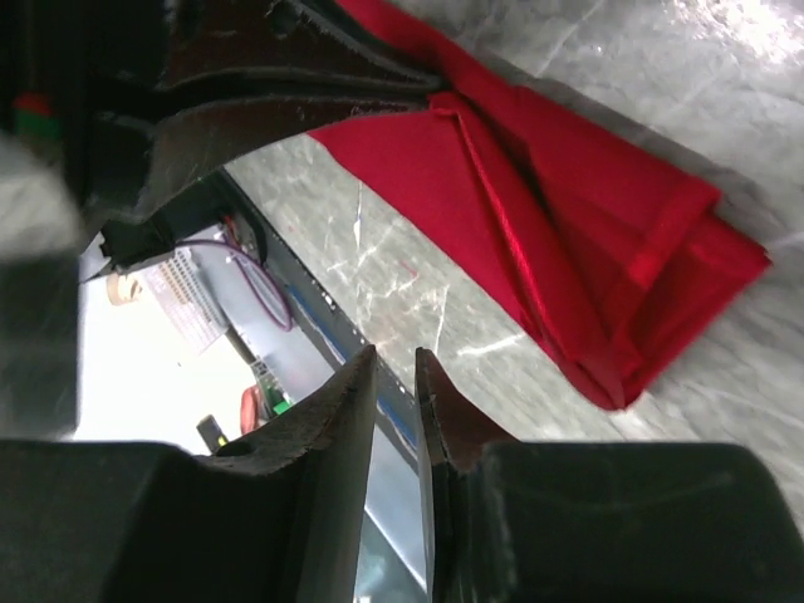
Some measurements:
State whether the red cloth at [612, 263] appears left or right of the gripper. right
